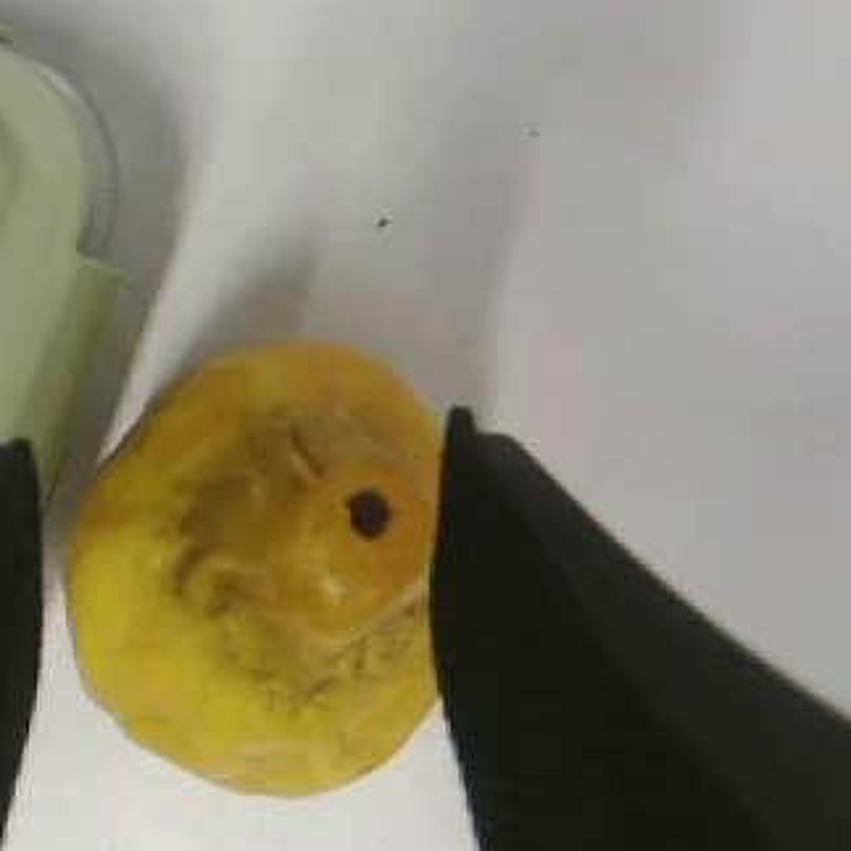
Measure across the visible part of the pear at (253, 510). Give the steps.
Actual size ≈ 7.1 cm
Edges: (247, 791), (257, 348)
Apparent size = √((257 - 247)² + (791 - 348)²) = 443 px
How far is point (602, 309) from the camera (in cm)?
25.4
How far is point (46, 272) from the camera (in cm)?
20.6
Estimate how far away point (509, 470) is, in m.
0.11
